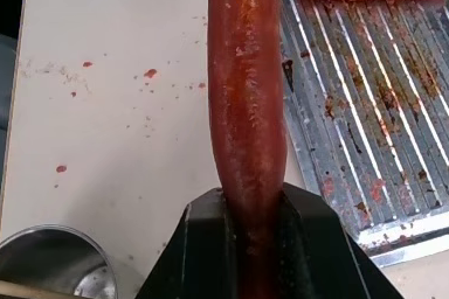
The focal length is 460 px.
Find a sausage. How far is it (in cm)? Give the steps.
Location: (246, 92)
Endpoints: (210, 130), (284, 127)
Size in the image = √((284 - 210)² + (130 - 127)²) = 74 px
Real size ≈ 1.4 cm
Distance from the camera = focal length × real size / size in the image = 460 × 1.4 / 74 = 8.7 cm
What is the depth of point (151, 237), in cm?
27.2
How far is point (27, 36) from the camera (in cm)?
33.4
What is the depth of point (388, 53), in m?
0.277
